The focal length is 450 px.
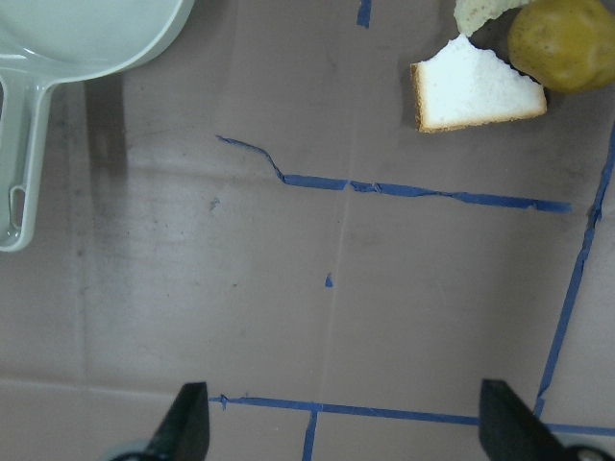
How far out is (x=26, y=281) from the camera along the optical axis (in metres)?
0.440

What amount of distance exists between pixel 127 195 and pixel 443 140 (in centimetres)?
29.4

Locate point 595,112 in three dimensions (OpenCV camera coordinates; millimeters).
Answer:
(253, -104, 394)

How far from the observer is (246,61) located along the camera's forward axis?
38.4 centimetres

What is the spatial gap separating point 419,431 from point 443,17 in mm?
412

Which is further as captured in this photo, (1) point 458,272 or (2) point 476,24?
(1) point 458,272

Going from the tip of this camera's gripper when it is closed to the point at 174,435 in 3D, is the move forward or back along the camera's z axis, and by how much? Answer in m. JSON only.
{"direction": "back", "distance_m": 0.047}

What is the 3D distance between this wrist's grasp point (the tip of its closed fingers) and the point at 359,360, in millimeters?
314

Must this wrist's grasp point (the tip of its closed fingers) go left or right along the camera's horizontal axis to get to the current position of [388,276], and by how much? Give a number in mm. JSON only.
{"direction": "right", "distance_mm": 66}

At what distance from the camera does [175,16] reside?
352 millimetres

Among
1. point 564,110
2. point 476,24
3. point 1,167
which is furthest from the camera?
point 564,110

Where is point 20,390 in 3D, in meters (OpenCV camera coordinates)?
(-0.307, 0.170, 0.472)

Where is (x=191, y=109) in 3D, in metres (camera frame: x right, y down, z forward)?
(-0.104, -0.107, 0.395)

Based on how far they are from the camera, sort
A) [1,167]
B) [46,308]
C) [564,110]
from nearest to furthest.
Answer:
[1,167]
[564,110]
[46,308]

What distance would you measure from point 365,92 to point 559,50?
0.150m

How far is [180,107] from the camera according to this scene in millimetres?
395

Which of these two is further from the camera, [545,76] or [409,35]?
[409,35]

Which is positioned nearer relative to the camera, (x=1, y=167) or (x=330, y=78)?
(x=1, y=167)

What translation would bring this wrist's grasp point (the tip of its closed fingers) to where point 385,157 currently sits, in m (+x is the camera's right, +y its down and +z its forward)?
(0.057, -0.124, 0.246)

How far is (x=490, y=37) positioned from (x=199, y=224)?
303 millimetres

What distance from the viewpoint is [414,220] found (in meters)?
0.421

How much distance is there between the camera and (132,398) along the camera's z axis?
0.474m

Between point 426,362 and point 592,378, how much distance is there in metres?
0.177

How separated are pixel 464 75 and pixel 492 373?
0.982ft

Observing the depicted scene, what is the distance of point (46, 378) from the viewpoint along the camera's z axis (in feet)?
1.536

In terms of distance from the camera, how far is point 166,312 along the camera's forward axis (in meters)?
0.448

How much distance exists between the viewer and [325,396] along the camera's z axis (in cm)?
47.3
